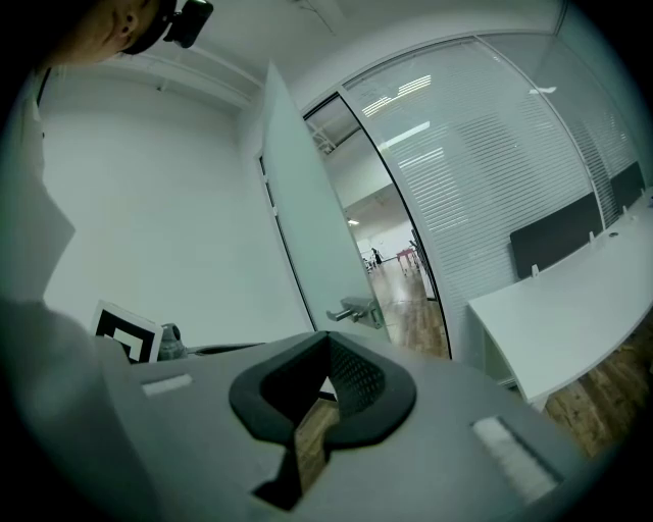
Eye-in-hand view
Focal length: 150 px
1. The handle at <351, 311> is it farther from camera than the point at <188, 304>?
Nope
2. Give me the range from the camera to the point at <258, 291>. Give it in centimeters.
About 102.8 cm
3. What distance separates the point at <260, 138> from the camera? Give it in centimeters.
About 113.4 cm
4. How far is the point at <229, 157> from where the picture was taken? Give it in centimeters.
About 119.8 cm
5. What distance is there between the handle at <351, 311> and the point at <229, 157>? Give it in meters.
About 1.717 m
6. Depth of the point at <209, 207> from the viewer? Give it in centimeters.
About 96.4 cm
